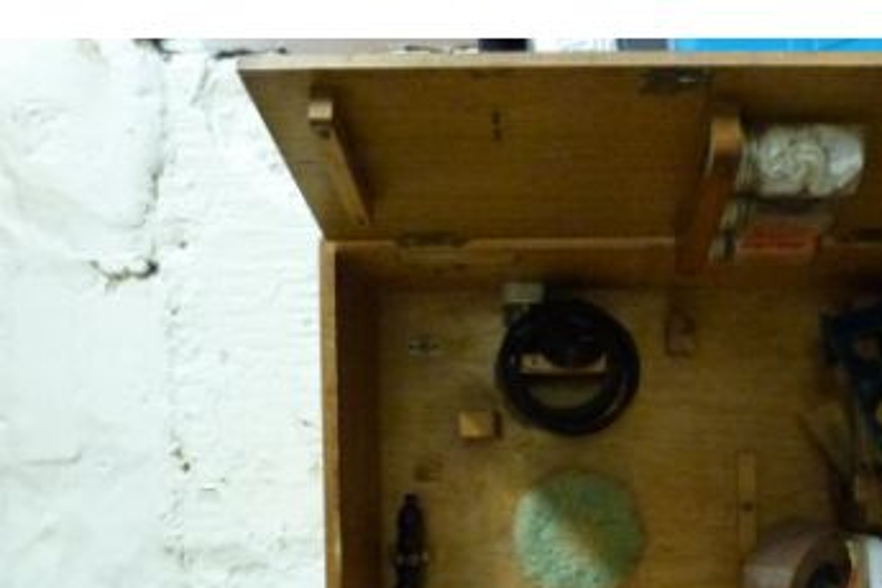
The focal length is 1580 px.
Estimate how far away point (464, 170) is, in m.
1.247
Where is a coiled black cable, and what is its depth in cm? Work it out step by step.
Location: (568, 351)
Opposite edges: (504, 336), (635, 394)
Span in the image = √((635 − 504)² + (394 − 336)²) = 143 px
Physical span ≈ 13.3 cm
Distance = focal length × physical span / span in the image = 1580 × 13.3 / 143 = 147.0 cm
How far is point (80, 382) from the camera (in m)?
1.531
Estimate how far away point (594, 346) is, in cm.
146.5
